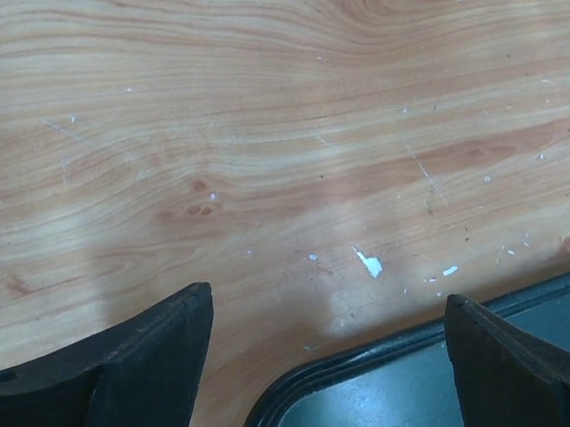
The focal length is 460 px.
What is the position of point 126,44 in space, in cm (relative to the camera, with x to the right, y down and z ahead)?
(-6.7, -7.2, 20.7)

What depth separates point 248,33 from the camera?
22.0cm

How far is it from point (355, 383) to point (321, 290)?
44mm

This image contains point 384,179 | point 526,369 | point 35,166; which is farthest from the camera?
point 384,179

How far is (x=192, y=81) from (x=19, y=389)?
0.548 ft

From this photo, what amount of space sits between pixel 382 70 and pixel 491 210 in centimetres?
9.1

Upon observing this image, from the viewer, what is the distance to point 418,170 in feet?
0.741

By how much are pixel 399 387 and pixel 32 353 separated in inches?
5.93

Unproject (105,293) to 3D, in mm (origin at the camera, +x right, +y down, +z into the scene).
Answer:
(-70, 32, 187)

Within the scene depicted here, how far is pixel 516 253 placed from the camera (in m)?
0.230

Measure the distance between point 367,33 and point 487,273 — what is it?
135 millimetres

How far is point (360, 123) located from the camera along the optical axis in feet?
0.735

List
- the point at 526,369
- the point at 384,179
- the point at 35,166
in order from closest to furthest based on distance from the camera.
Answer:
1. the point at 526,369
2. the point at 35,166
3. the point at 384,179

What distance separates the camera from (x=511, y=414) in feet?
0.285

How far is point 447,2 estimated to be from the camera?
248mm

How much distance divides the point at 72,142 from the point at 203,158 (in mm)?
52

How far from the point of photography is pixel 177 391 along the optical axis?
118 millimetres

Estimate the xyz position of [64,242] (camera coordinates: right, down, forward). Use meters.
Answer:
(-0.086, 0.012, 0.188)

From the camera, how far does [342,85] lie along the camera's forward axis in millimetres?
226

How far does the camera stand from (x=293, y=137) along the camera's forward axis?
216mm

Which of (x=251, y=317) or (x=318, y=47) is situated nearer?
(x=251, y=317)

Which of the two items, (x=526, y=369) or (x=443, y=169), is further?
(x=443, y=169)

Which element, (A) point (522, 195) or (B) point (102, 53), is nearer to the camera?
(B) point (102, 53)
